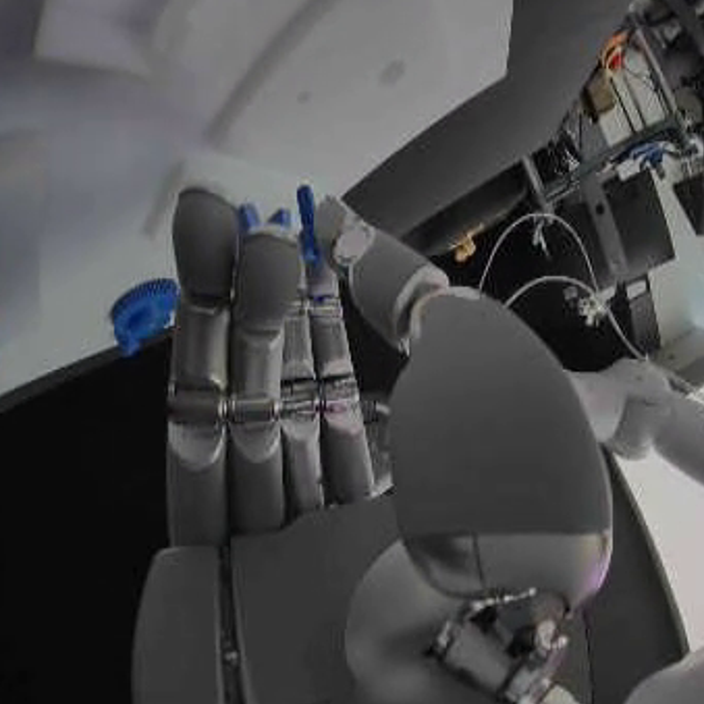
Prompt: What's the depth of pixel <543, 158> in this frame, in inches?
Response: 54.5

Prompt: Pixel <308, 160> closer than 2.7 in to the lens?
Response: no

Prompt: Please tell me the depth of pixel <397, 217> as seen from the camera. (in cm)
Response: 47.5

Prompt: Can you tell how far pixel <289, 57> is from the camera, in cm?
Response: 8.6

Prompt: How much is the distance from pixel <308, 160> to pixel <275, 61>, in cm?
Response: 8.5

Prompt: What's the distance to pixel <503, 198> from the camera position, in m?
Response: 1.065

